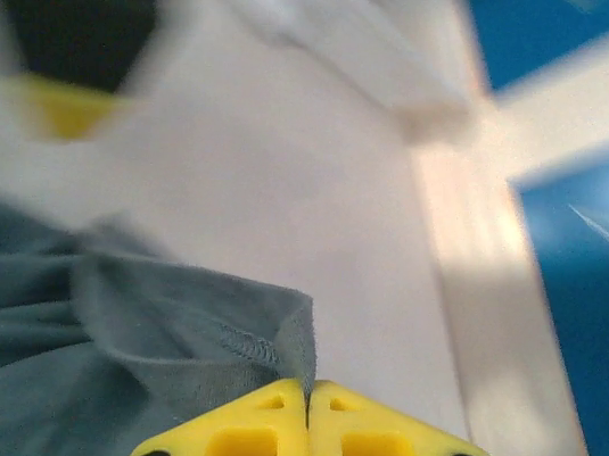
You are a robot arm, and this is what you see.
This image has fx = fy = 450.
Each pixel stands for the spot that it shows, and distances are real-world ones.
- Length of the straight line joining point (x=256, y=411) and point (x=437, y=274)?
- It's about 57.7 cm.
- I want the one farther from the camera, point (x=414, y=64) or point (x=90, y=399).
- Point (x=414, y=64) is deeper.
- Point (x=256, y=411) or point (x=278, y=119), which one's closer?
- Pretty sure it's point (x=256, y=411).
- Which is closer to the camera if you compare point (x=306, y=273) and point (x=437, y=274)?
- That's point (x=306, y=273).
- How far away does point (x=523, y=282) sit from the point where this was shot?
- Looks like 54.2 cm.
